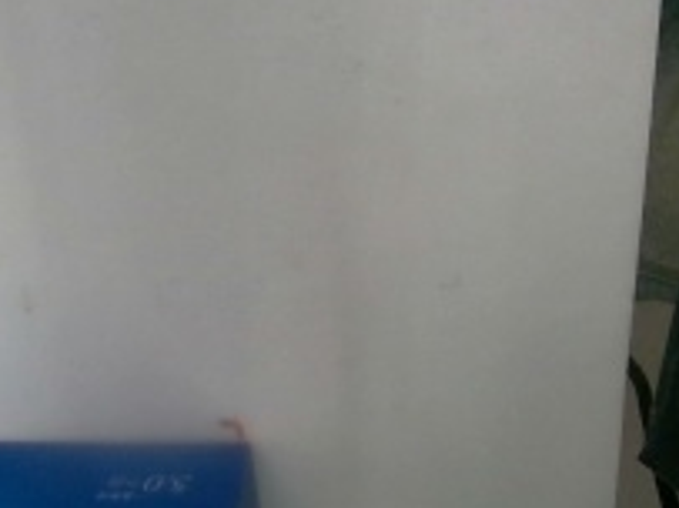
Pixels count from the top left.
What's the depth of point column 235, row 45 in this frame?
A: 24.0 cm B: 77.5 cm C: 43.1 cm D: 13.3 cm
Answer:
A
What's the depth of point column 249, row 285 in this frame?
A: 26.7 cm B: 12.6 cm C: 121.0 cm D: 56.9 cm
Answer:
A
Please tell me the depth of point column 570, row 111 as seen from the camera.
A: 13.9 cm B: 24.8 cm C: 7.8 cm
Answer:
B
If I drew a straight line from point column 312, row 21 to point column 1, row 18, how long would it be?
A: 2.3 cm B: 4.9 cm C: 10.6 cm
Answer:
C
Compute the depth of point column 312, row 21 in camera coordinates.
A: 10.1 cm B: 15.5 cm C: 23.8 cm D: 36.6 cm
Answer:
C
Depth reading at point column 1, row 506?
A: 17.2 cm B: 24.8 cm C: 11.9 cm
Answer:
B
